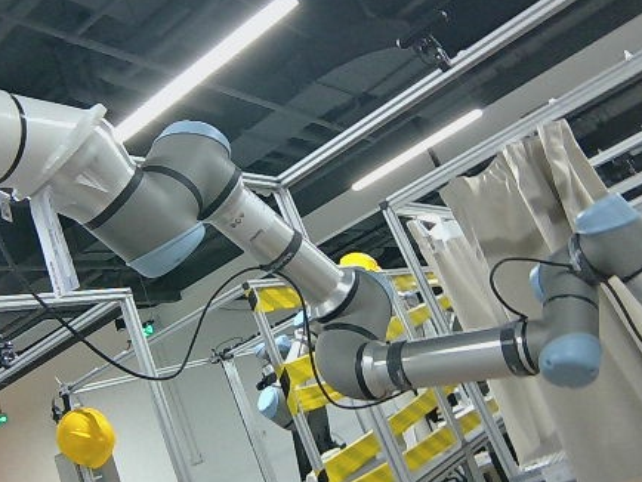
### Report the depth value at the spot at pixel (502, 169). Measure in metres.
2.09m

### Say the depth of the spot at pixel (471, 283). Measure in metres.
2.46m

### Now find how far the spot at pixel (502, 169) is from the spot at pixel (462, 343). Measure in metres.
1.19m

### whats closer to the camera the spot at pixel (320, 287) or the spot at pixel (462, 343)
the spot at pixel (462, 343)

### what is distance of the spot at pixel (426, 92) to the camera
Measure in metres.
1.54m

